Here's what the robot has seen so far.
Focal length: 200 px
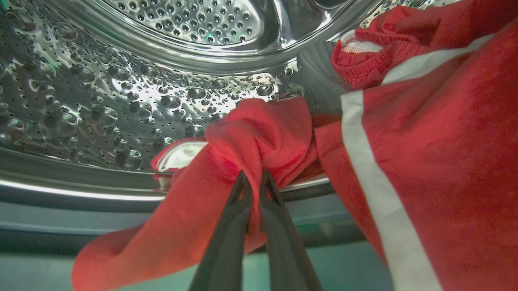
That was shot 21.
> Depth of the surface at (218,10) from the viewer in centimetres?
27 cm
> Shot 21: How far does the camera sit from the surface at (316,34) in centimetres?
28 cm
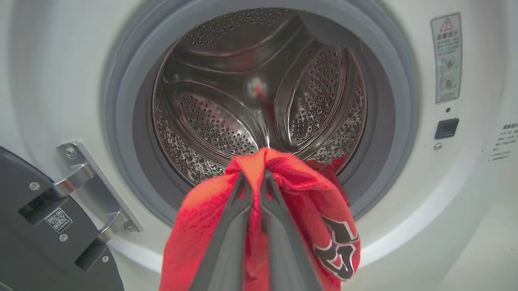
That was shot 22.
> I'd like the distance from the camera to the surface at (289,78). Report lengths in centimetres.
47 cm
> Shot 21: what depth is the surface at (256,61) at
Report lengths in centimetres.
31 cm
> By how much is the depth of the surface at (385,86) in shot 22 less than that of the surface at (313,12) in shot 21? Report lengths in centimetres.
9 cm
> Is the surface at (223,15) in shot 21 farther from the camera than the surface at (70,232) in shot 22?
yes
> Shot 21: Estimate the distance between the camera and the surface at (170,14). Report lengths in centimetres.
27 cm
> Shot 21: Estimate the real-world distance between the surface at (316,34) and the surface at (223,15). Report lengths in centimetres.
14 cm
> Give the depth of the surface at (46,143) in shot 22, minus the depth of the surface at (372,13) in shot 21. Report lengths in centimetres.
-6 cm
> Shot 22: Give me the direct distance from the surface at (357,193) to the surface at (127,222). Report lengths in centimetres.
29 cm
